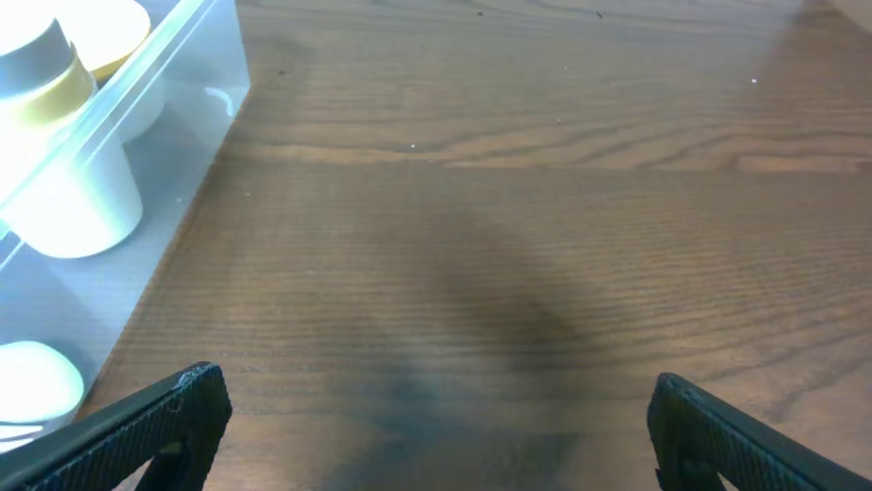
**Looking down the gripper's axis, how far ahead of the tips is the container at (165, 107)? [cm] Roughly is fine. Tell me briefly.**
Still 16 centimetres.

**the move, not forward, that aims the claw at the container at (165, 107)? [cm] Roughly is fine. Answer in a sentence.**
Slide 14 centimetres to the left and 4 centimetres up.

